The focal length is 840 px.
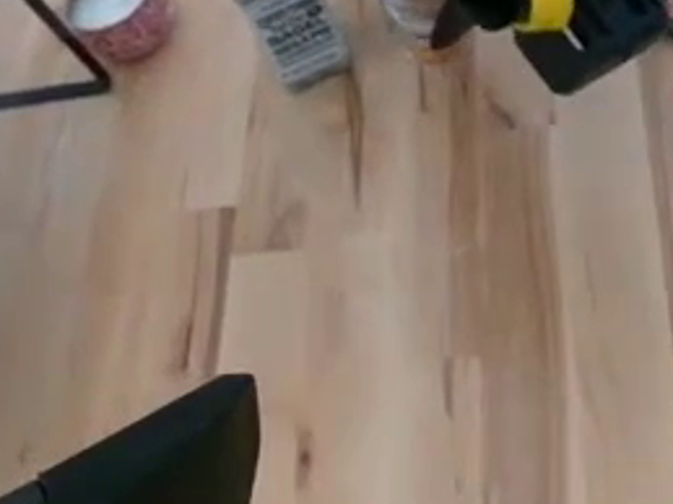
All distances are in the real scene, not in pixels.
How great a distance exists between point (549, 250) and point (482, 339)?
0.06 meters

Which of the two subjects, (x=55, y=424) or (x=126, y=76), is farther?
(x=126, y=76)

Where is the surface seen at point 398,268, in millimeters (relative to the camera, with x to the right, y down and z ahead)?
(32, 9, 425)

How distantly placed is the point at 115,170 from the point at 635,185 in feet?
0.98

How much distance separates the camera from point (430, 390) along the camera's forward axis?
15.37 inches

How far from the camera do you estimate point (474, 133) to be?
449 mm

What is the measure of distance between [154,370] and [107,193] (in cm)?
12.2

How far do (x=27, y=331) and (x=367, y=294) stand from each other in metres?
0.19

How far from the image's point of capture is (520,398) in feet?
1.23

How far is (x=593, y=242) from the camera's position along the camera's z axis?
1.308ft

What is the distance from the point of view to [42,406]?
0.45 meters

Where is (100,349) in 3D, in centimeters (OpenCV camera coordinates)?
(-12.3, 5.2, 45.8)

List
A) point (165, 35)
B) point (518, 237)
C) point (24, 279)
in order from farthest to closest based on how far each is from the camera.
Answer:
point (165, 35) → point (24, 279) → point (518, 237)

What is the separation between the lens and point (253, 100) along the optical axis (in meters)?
0.51

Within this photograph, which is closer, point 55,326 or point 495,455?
point 495,455

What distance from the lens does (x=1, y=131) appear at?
1.838ft

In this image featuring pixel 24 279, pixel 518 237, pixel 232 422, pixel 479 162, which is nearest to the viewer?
pixel 232 422

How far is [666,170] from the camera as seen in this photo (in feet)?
1.32

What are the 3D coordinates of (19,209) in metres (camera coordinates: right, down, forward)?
(-0.187, -0.025, 0.523)

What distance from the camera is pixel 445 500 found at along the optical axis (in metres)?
0.36

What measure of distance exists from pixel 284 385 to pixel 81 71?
0.27 meters

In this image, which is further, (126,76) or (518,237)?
(126,76)

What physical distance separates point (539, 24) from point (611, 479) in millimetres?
193
